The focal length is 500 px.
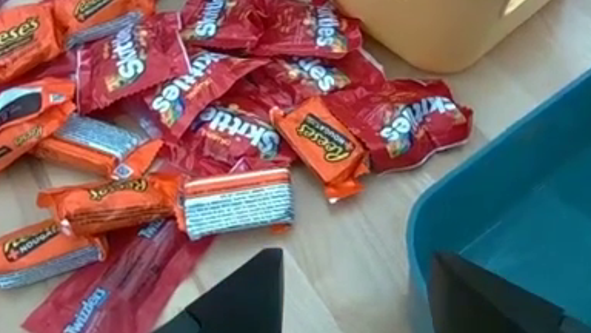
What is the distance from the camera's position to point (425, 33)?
29.7cm

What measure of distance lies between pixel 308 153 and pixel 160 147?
8.7 cm

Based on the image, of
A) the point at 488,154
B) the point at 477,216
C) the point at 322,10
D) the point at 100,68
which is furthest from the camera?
the point at 322,10

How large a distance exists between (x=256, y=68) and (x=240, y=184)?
0.092 m

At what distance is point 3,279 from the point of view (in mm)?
245

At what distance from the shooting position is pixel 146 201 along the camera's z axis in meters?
0.257

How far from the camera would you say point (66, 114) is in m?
0.280

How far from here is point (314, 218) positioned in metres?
0.274

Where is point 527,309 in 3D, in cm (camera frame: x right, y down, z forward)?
(3.5, 2.2, 7.5)

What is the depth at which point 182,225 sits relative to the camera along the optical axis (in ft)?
0.836

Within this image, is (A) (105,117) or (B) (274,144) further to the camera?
(A) (105,117)

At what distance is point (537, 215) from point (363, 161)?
10.0 centimetres

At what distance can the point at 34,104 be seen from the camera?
0.280 meters

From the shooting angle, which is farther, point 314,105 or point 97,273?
point 314,105

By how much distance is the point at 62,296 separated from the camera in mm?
246

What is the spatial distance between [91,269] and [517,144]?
21.3 centimetres

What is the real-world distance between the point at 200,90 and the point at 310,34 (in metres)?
0.082

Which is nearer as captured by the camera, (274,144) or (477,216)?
(477,216)

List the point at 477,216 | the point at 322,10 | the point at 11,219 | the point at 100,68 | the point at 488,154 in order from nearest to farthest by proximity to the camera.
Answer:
the point at 488,154, the point at 477,216, the point at 11,219, the point at 100,68, the point at 322,10

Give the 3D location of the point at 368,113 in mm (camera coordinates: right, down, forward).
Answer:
(43, -31, 292)

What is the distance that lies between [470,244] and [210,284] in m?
0.137

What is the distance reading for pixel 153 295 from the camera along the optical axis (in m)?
0.247

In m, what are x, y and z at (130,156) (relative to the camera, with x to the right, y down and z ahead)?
(-0.094, -0.006, 0.289)
